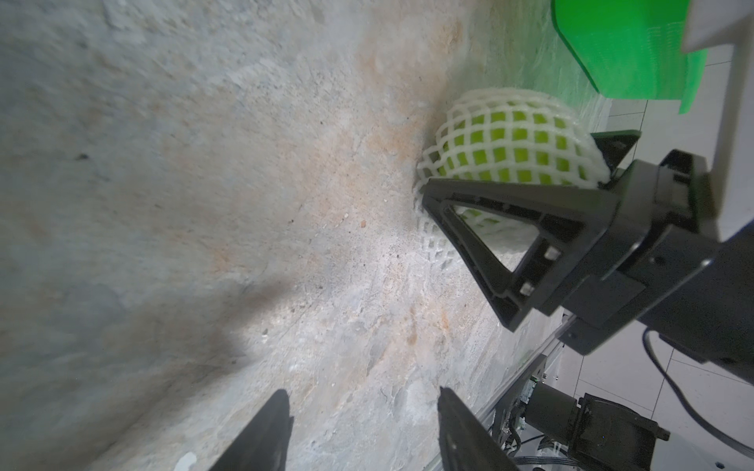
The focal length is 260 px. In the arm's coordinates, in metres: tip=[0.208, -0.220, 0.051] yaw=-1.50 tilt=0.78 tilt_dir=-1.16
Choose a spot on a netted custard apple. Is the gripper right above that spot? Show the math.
Netted custard apple: at (509, 142)
Going straight down, the gripper lands at: (309, 348)
Error right in the image ~ 0.092 m
Error up in the image ~ 0.088 m
Image right, in the arm's axes = (cos(yaw), sin(yaw)) = (cos(-1.50), sin(-1.50)) = (0.071, -0.997)
Image up, in the arm's axes = (-sin(yaw), cos(yaw)) = (0.997, 0.071)
Move = error right * image right + error up * image up = 0.092 * (0.071, -0.997) + 0.088 * (0.997, 0.071) = (0.094, -0.085) m
Goal = tip + move = (0.208, -0.220) + (0.094, -0.085) = (0.302, -0.305) m
Distance to move = sqrt(0.094**2 + (-0.085)**2) = 0.127 m
Lined up (within 0.02 m)? 0.127 >= 0.02, so no
